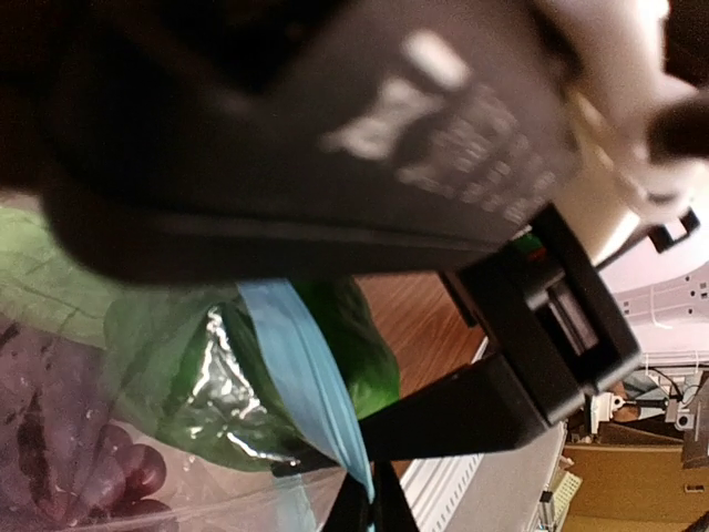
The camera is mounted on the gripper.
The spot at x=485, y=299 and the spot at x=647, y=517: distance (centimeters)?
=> The spot at x=647, y=517 lies at a distance from the spot at x=485, y=299 of about 296.5 centimeters.
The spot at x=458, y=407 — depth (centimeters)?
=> In this image, the depth of the spot at x=458, y=407 is roughly 7.4 centimeters.
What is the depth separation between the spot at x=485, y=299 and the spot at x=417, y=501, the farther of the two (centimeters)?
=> The range offset of the spot at x=417, y=501 beyond the spot at x=485, y=299 is 25.8 centimeters.
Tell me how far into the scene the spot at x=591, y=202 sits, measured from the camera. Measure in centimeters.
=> Looking through the camera, the spot at x=591, y=202 is about 7.6 centimeters away.
